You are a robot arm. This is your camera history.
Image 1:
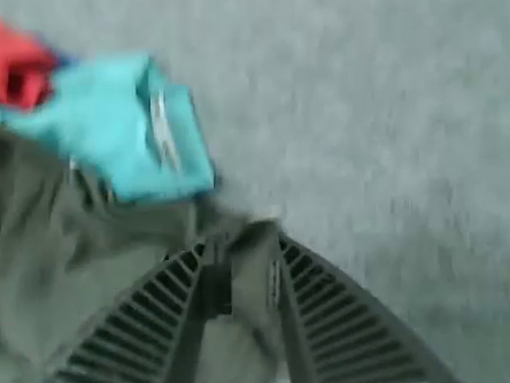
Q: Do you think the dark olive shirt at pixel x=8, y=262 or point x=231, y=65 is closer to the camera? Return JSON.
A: {"result": "dark olive shirt at pixel x=8, y=262"}
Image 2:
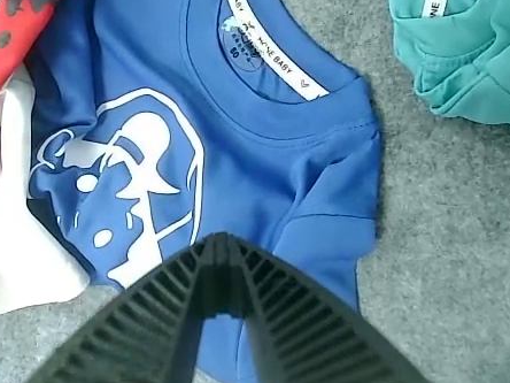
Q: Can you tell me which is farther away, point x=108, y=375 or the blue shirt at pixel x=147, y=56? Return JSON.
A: {"result": "blue shirt at pixel x=147, y=56"}
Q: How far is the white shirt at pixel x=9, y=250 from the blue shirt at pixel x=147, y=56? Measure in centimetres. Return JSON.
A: {"result_cm": 13.8}
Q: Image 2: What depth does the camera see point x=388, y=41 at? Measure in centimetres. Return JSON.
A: {"result_cm": 26.9}
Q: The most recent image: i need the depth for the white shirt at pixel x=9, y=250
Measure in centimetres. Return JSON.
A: {"result_cm": 30.3}
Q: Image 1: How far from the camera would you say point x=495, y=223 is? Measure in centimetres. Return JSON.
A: {"result_cm": 29.0}
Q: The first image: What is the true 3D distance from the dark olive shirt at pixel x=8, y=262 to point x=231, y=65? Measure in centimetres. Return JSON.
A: {"result_cm": 19.6}
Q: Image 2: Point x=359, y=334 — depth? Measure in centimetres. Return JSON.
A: {"result_cm": 9.3}
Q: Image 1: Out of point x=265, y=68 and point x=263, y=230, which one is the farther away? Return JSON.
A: {"result": "point x=265, y=68"}
